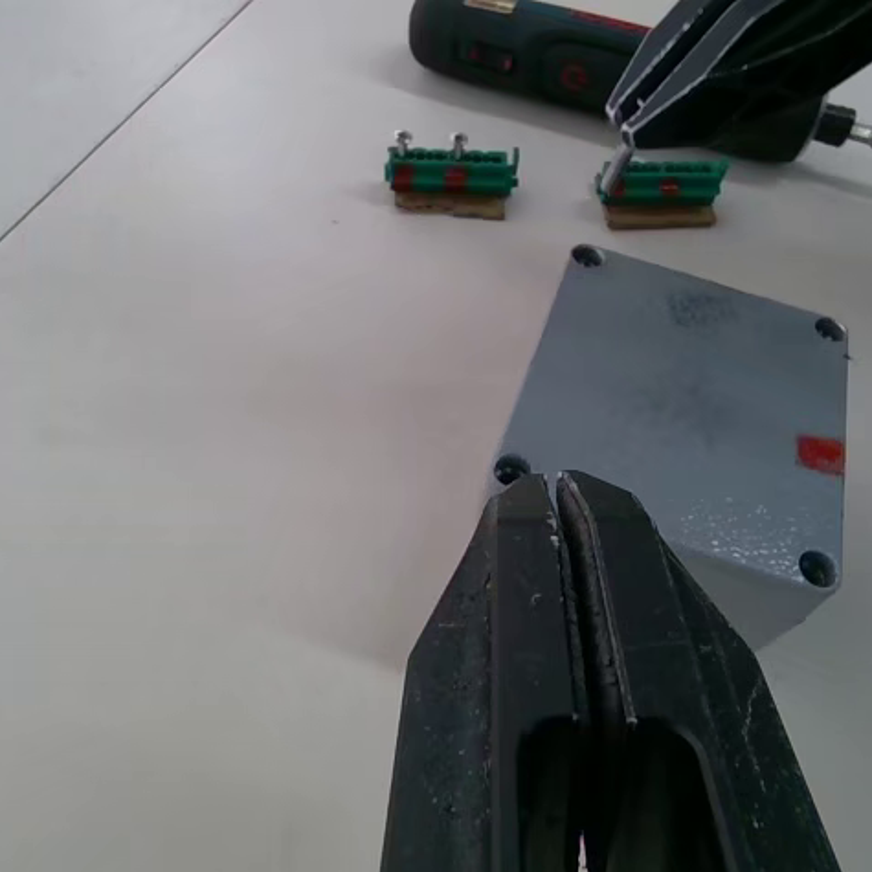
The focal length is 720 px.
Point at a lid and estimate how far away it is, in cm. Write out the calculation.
Location: (685, 393)
Opposite edges: (523, 382), (843, 501)
Size in pixels = sqrt((843 - 523)**2 + (501 - 382)**2) = 341 px
Actual size ~ 6.9 cm
Depth = focal length * actual size / size in pixels = 720 * 6.9 / 341 = 14.6 cm
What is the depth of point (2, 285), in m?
0.228
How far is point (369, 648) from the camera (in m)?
0.172
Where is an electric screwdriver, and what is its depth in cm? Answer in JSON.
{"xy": [520, 55], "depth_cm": 27.5}
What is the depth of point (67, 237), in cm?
24.1
